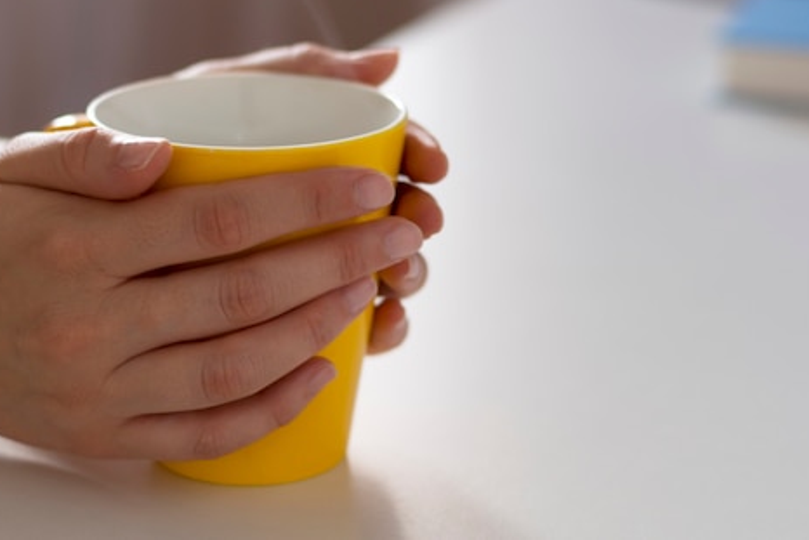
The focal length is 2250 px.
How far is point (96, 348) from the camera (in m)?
0.586
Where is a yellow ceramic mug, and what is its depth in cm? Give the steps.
Position in the image: (254, 148)
Edge pixels: (247, 75), (313, 474)
Apparent span = sqrt((313 - 247)**2 + (474 - 75)**2) = 404 px
True span ~ 11.5 cm
Distance from the camera = focal length * true span / apparent span = 2250 * 11.5 / 404 = 64.0 cm
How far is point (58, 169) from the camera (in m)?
0.587
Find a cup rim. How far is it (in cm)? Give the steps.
Position in the image: (249, 77)
Edge pixels: (89, 105), (405, 111)
Apparent span = sqrt((405 - 89)**2 + (111 - 105)**2) = 316 px
True span ~ 8.9 cm
Distance from the camera = focal length * true span / apparent span = 2250 * 8.9 / 316 = 63.4 cm
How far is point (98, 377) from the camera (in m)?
0.590
